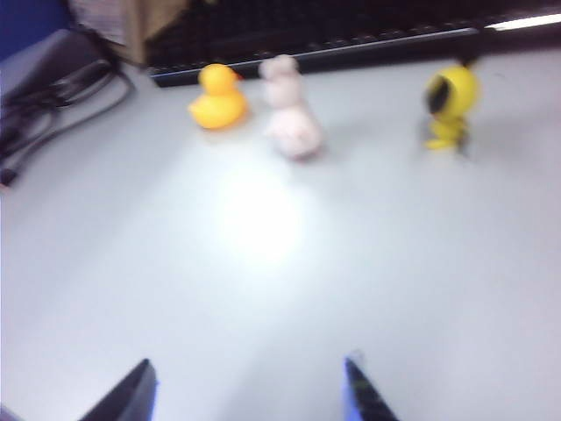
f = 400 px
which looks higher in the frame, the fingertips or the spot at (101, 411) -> the fingertips
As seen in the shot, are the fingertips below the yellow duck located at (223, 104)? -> yes
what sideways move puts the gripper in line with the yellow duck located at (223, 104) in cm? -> left: 5.0
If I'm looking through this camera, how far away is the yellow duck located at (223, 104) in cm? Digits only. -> 33.7
